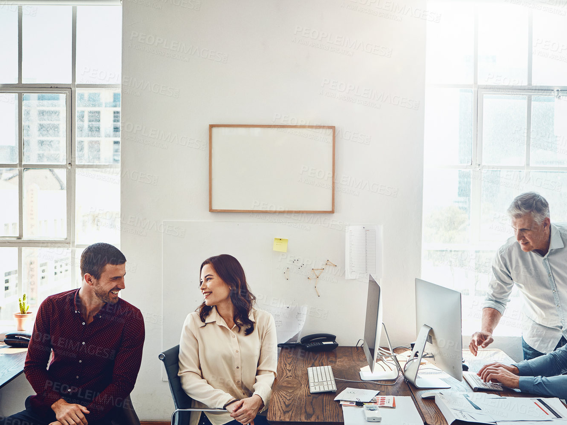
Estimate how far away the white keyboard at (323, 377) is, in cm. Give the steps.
Opposite edges: (308, 379), (334, 379)
Real span parallel to the image plane ≈ 13.3 cm
Apparent span = 334 − 308 = 26 px
Focal length ≈ 430 px
Distance = focal length × real span ÷ apparent span = 430 × 13.3 ÷ 26 = 220.0 cm
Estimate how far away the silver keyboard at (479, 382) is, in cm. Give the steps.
Opposite edges: (463, 372), (502, 390)
Real span parallel to the image plane ≈ 21.3 cm
Apparent span = √((502 − 463)² + (390 − 372)²) = 43 px
Distance = focal length × real span ÷ apparent span = 430 × 21.3 ÷ 43 = 213.0 cm
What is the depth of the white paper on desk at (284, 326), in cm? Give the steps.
Opposite edges: (262, 306), (307, 307)
Real span parallel to the image plane ≈ 29.8 cm
Apparent span = √((307 − 262)² + (307 − 306)²) = 45 px
Distance = focal length × real span ÷ apparent span = 430 × 29.8 ÷ 45 = 284.8 cm
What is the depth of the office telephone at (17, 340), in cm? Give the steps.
Opposite edges: (3, 339), (30, 339)
Real span parallel to the image plane ≈ 16.8 cm
Apparent span = 30 − 3 = 27 px
Distance = focal length × real span ÷ apparent span = 430 × 16.8 ÷ 27 = 267.6 cm
